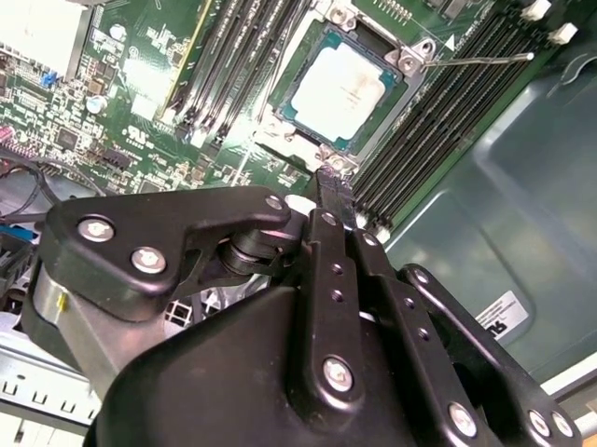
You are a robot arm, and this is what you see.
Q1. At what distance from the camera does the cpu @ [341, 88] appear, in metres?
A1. 0.207 m.

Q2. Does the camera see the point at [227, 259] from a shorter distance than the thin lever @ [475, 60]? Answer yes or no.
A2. Yes.

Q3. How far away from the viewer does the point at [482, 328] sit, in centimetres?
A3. 10.6 cm.

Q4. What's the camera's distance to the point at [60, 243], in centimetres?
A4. 6.5 cm.

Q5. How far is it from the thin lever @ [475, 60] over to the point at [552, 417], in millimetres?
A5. 184 mm.

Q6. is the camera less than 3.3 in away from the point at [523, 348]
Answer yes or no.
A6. No.

